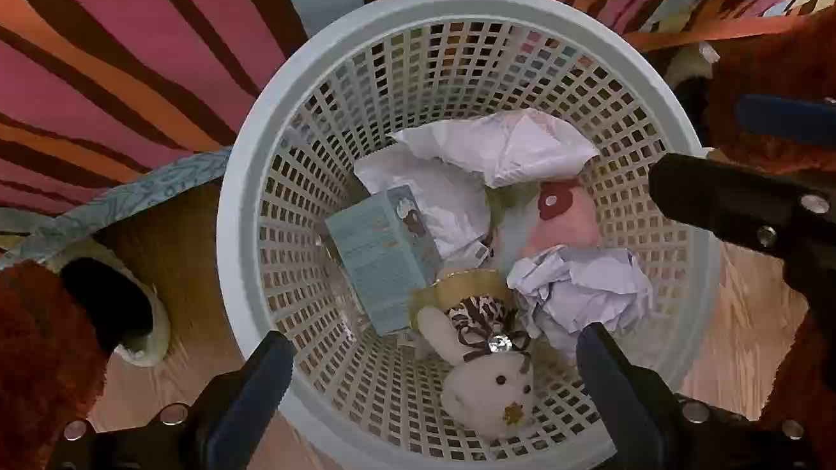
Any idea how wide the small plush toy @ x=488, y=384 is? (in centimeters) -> 4.3 cm
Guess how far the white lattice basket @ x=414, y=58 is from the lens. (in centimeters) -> 19.0 cm
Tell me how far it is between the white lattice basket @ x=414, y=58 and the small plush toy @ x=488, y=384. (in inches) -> 6.6 in
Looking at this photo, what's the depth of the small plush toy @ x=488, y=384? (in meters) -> 0.180 m
